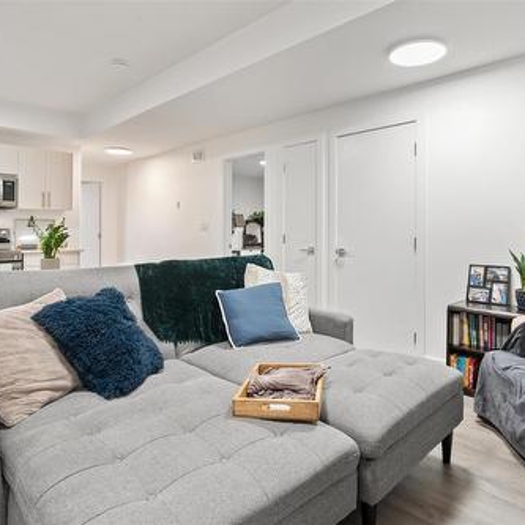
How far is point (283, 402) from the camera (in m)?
1.372
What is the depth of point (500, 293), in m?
2.873
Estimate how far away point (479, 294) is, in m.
2.957
